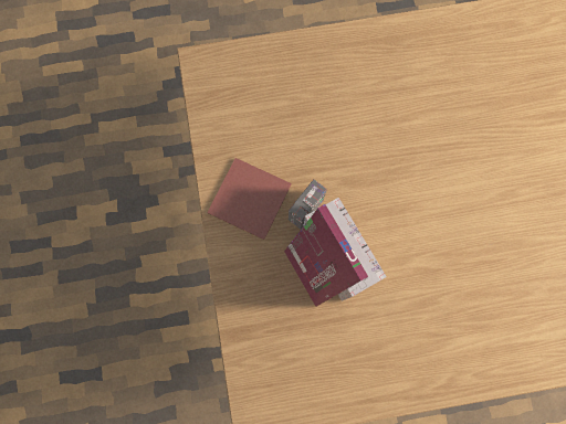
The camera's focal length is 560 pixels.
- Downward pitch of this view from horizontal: 79 deg
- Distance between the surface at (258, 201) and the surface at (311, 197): 4 inches
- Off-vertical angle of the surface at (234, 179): 90 deg
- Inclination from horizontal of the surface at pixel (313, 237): 78 deg
